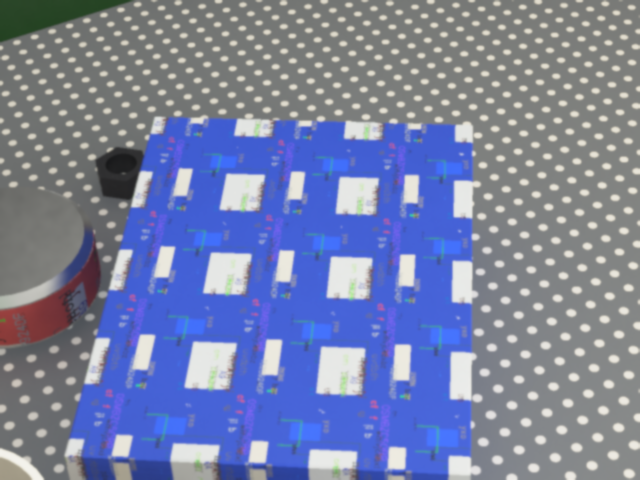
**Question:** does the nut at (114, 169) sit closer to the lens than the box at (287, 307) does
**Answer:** no

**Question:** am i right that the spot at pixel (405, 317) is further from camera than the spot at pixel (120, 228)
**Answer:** no

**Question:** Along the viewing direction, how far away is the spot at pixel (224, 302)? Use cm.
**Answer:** 60.4

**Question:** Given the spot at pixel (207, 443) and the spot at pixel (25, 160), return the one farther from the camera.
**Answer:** spot at pixel (25, 160)

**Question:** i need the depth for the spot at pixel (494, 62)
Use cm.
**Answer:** 82.7

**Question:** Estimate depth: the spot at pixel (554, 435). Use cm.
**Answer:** 62.6

